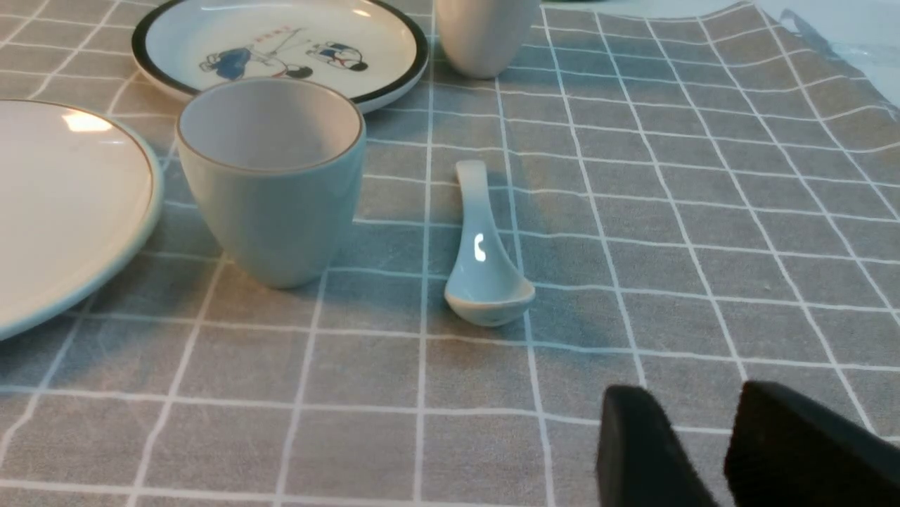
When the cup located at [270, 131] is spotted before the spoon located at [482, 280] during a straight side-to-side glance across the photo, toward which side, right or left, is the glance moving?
right
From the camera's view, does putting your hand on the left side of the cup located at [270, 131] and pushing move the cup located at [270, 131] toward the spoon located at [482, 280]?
yes
